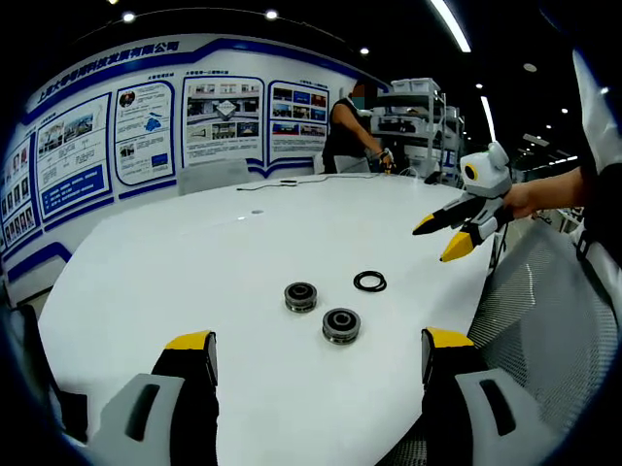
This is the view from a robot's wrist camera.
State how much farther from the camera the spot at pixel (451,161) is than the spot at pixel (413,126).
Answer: Approximately 1.54 metres.
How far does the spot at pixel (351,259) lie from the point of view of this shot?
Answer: The depth is 0.37 metres.
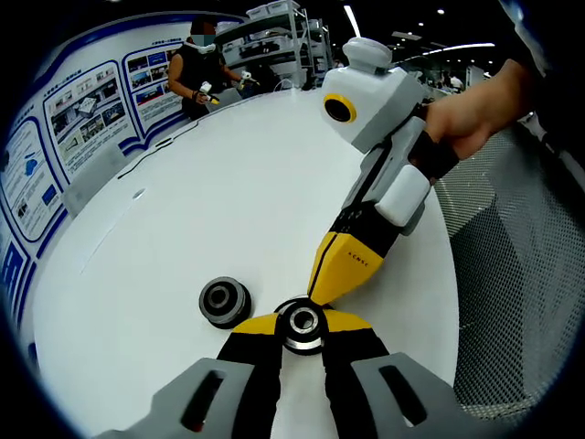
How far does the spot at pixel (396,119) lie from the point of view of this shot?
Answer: The depth is 0.10 metres.
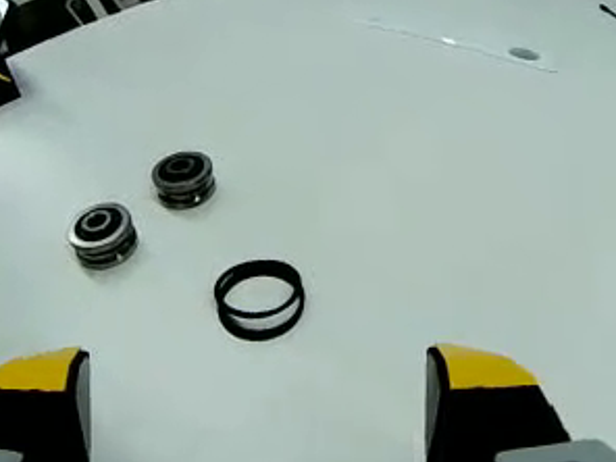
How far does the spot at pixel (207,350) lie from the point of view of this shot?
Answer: The depth is 0.20 metres.
